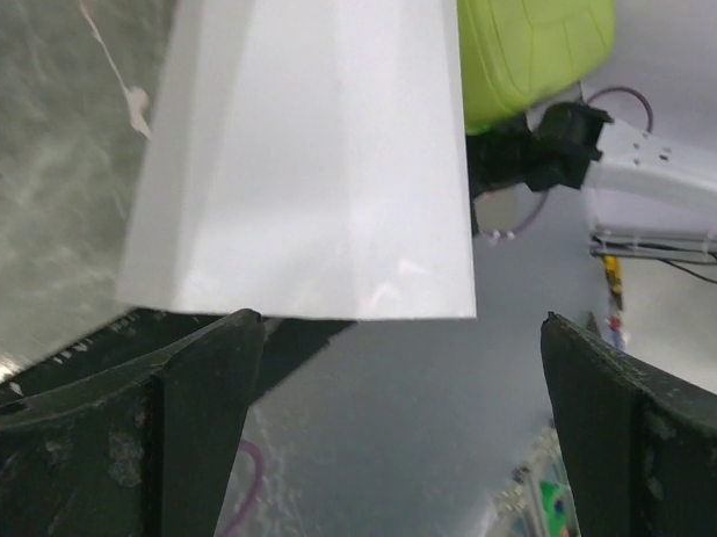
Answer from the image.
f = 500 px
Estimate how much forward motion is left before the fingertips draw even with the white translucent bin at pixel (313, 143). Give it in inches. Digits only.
5
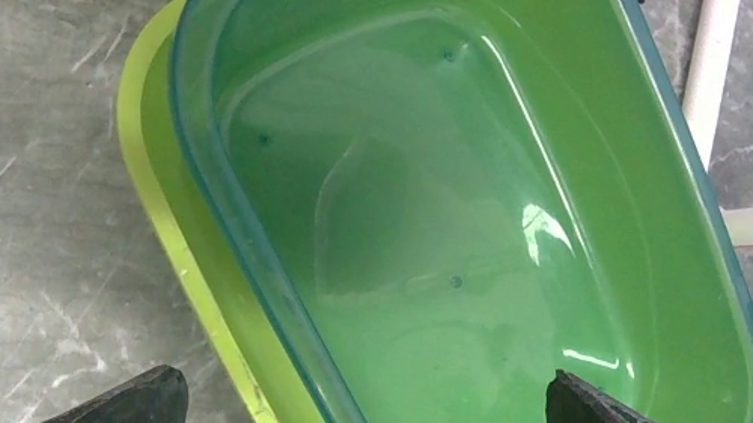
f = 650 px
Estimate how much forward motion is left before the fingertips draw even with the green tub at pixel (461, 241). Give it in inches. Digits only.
8
